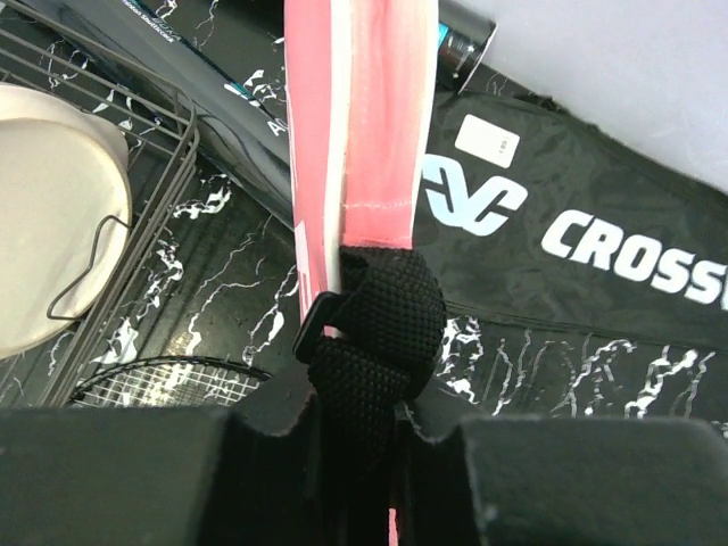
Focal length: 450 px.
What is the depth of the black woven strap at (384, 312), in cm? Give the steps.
Actual span ≈ 3.9 cm
Endpoints: (332, 422), (414, 252)
Apparent span = √((414 − 332)² + (422 − 252)²) = 189 px
Distance = focal length × actual span ÷ apparent span = 450 × 3.9 ÷ 189 = 9.3 cm
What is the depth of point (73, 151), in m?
0.285
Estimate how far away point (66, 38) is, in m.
0.381
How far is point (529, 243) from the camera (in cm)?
44.5
